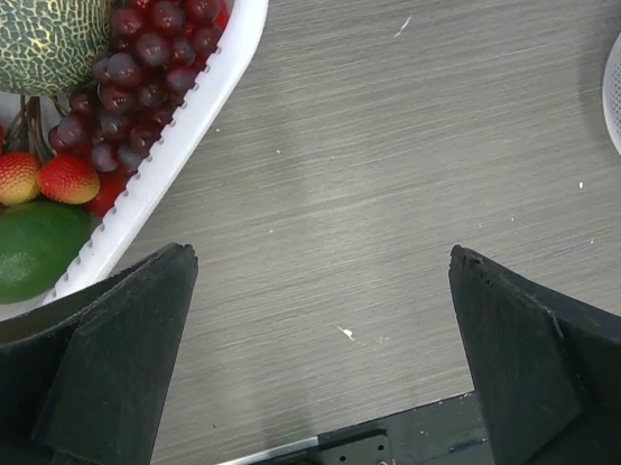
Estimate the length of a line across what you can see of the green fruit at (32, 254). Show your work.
True size ≈ 6.5 cm
Edges: (32, 202), (32, 297)
Apparent size = 297 - 202 = 95 px
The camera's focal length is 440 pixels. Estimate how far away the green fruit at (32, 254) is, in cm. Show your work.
Depth = focal length × true size / apparent size = 440 × 6.5 / 95 = 30.1 cm
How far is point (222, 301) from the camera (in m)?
0.409
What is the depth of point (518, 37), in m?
0.413
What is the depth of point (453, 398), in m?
0.457
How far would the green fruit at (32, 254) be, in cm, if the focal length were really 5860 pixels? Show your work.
Depth = focal length × true size / apparent size = 5860 × 6.5 / 95 = 400.9 cm
